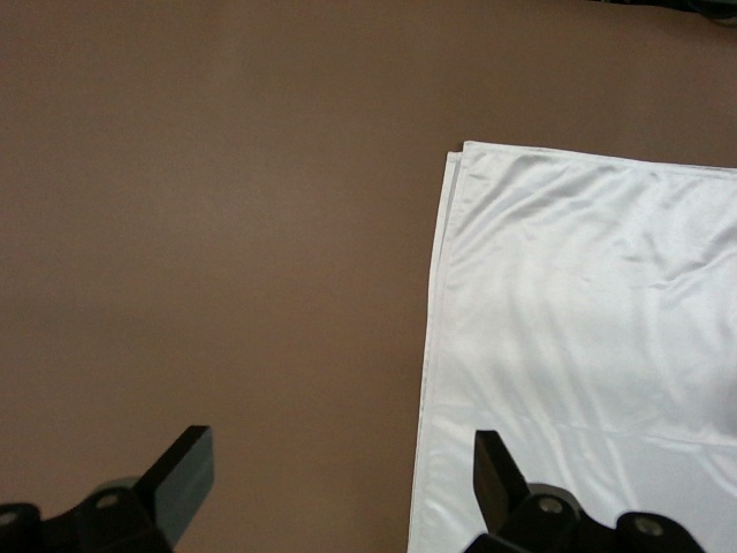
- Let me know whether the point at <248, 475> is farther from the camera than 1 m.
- No
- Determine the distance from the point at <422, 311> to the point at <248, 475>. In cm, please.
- I get 31.9 cm.
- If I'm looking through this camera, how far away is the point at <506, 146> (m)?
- Roughly 0.556 m.
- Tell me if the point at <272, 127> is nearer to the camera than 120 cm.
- Yes
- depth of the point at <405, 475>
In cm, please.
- That's 58.7 cm.
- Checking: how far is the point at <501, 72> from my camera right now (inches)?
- It's about 21.8 in away.
